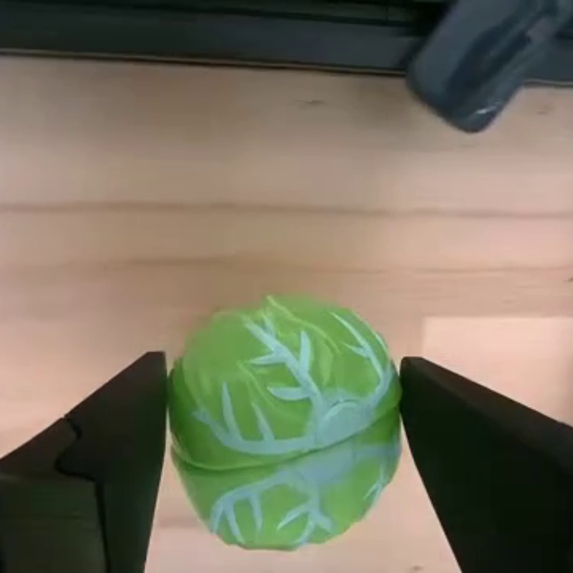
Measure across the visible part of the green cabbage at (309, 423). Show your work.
True size ≈ 4.4 cm
Opposite edges: (171, 423), (400, 423)
Apparent size = 400 - 171 = 229 px
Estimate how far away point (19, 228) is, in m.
0.135
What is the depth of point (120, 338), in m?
0.147
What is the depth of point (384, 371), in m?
0.099
